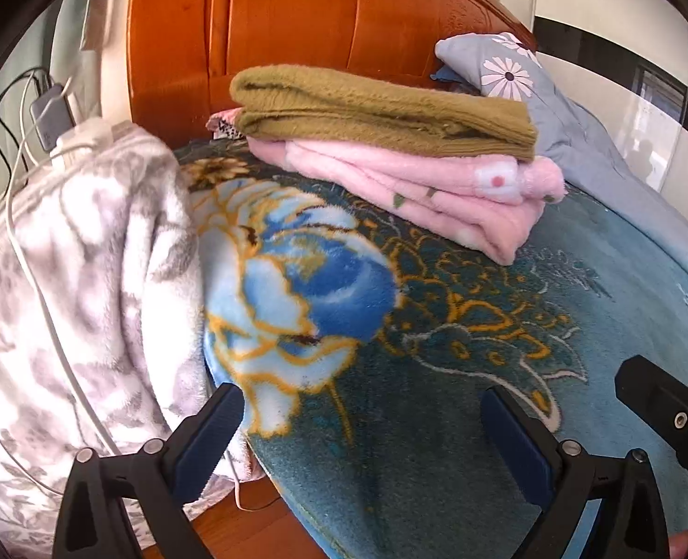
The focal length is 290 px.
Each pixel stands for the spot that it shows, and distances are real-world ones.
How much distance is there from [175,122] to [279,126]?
0.801ft

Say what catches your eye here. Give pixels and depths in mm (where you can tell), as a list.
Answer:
- olive garment [382, 108]: 180 mm
- patterned cloth [224, 124]: 353 mm
- grey-white fleece [89, 271]
- pink garment [416, 192]: 198 mm

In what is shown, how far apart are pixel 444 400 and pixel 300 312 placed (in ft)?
0.25

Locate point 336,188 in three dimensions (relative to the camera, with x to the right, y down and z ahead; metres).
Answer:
(-0.007, -0.079, 0.242)

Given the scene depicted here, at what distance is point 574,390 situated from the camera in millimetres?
107

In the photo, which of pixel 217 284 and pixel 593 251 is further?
pixel 593 251

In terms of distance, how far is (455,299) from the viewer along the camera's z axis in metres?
0.15

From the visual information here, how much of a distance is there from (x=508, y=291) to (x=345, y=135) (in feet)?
0.54

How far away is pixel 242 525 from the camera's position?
30.2cm

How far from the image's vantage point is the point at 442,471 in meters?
0.09

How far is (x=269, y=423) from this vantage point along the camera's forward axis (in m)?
0.11

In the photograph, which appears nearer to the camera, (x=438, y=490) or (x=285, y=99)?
(x=438, y=490)

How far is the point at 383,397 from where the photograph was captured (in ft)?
0.36

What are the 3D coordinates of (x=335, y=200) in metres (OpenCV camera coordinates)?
(-0.007, -0.063, 0.223)

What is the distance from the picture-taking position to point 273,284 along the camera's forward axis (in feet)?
0.49

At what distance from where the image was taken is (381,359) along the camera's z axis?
0.12m

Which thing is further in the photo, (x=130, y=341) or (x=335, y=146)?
(x=335, y=146)

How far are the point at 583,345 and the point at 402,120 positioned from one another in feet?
0.65
